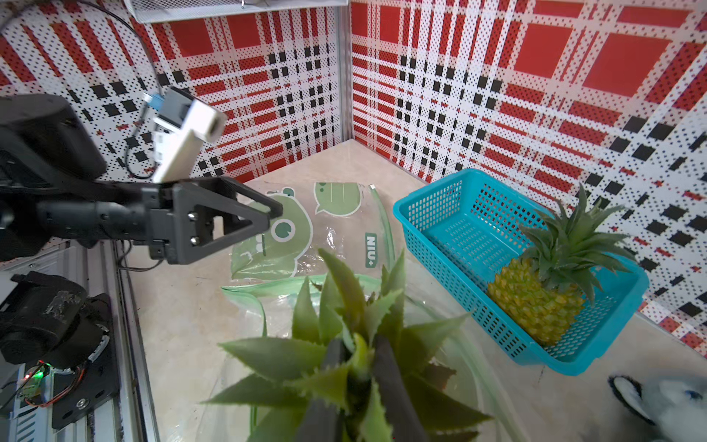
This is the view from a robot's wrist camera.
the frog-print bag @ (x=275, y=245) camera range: 461 mm
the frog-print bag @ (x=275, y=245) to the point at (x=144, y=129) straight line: 420 mm
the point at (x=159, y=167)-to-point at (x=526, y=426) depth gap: 106 mm
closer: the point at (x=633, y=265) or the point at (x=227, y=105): the point at (x=633, y=265)
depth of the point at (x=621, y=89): 381 mm
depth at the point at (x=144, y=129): 562 mm
